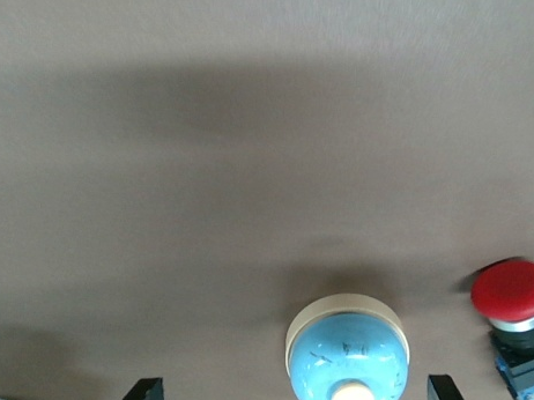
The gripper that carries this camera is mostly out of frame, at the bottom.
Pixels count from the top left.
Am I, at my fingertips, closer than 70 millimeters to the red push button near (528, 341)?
no

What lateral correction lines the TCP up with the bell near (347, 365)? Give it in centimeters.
2.1 centimeters to the right

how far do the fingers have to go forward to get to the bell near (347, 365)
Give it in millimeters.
38 millimeters

